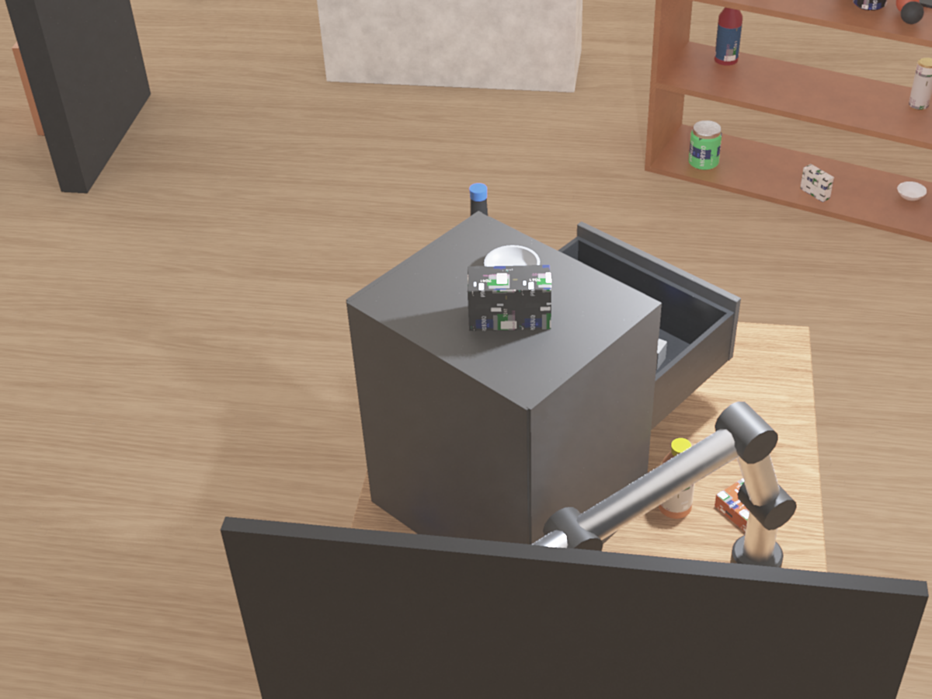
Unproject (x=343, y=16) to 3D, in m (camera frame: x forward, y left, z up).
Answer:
(4.169, 0.394, 1.073)

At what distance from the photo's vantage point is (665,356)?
83.58 inches

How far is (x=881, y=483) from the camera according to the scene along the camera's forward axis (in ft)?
9.543

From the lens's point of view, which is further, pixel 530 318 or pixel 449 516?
pixel 449 516

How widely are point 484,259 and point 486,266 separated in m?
0.130

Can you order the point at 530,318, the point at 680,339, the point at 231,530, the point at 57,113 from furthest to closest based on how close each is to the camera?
the point at 57,113 → the point at 680,339 → the point at 530,318 → the point at 231,530

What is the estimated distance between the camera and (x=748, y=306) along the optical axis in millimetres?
3388

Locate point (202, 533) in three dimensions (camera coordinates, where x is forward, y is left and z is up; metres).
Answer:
(2.872, 0.585, -0.408)

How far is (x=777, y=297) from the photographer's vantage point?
341.2 cm

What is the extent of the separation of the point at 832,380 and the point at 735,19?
3.673 feet

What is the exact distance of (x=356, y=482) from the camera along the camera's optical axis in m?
2.969

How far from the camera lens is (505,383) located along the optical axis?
1.691m

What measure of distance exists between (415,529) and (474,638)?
553 mm

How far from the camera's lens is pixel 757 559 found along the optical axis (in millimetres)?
1935

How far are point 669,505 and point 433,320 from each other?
52.6cm

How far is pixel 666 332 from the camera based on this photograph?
2168 millimetres

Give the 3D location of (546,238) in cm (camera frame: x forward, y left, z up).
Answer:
(364.3, -22.6, 31.4)

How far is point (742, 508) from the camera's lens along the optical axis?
2.030 metres

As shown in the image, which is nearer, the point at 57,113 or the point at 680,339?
the point at 680,339

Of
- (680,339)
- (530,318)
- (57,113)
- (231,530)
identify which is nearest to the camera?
(231,530)

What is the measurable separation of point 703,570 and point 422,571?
30.8 cm

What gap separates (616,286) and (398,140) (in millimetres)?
2329

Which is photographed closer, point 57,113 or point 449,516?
point 449,516
